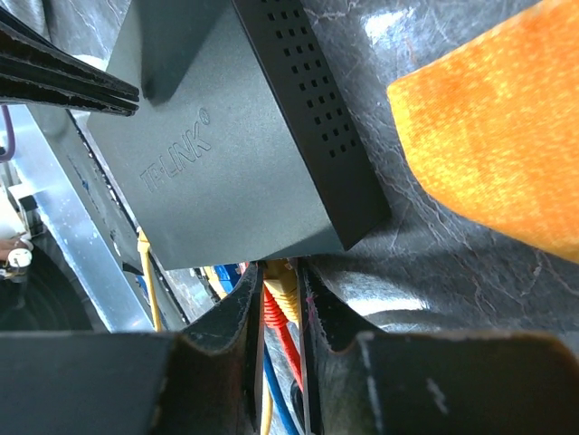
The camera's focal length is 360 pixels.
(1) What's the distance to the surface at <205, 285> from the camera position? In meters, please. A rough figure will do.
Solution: 0.25 m
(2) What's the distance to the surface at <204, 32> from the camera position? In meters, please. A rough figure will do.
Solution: 0.10 m
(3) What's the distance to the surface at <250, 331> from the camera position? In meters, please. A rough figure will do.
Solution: 0.09 m
